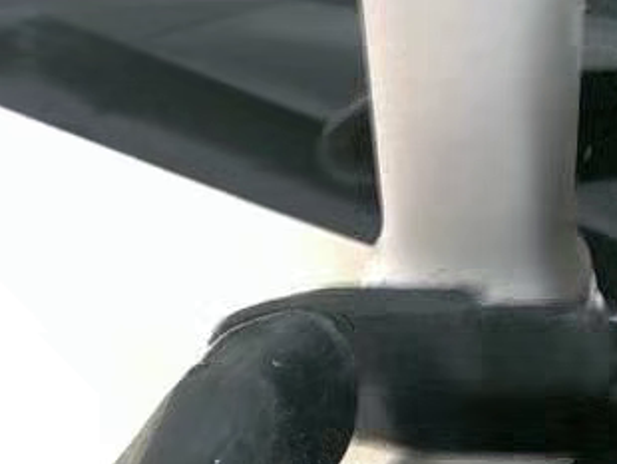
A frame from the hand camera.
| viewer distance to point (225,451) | 6.5 cm |
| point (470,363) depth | 11.4 cm |
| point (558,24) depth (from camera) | 11.5 cm |
